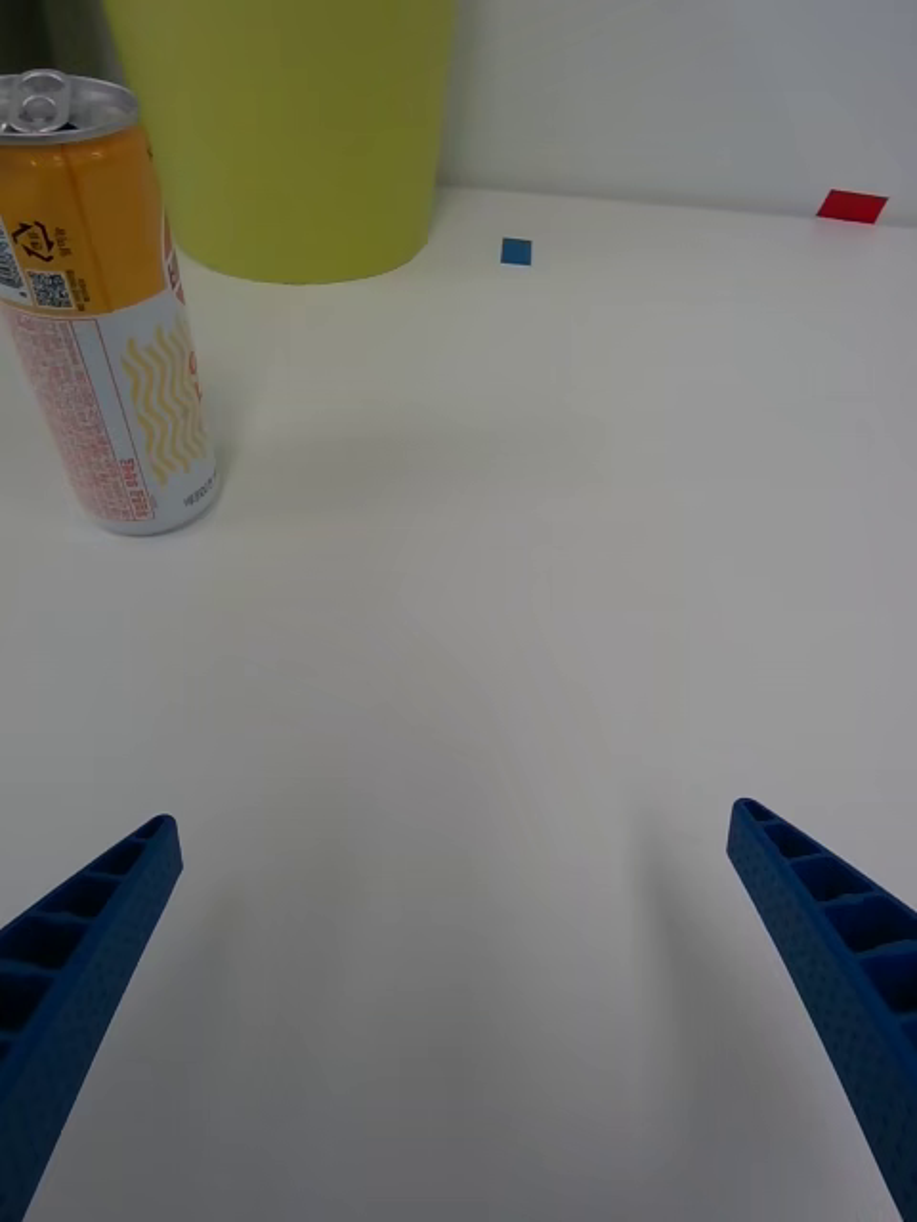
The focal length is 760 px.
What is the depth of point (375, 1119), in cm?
16.2
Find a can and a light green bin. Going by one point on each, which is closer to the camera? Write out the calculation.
Can: at (104, 317), depth ≈ 21.0 cm
Light green bin: at (287, 134), depth ≈ 36.0 cm
Compare the depths: 21.0 < 36.0
Answer: can
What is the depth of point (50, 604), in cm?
25.2
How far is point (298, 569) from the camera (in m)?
0.27
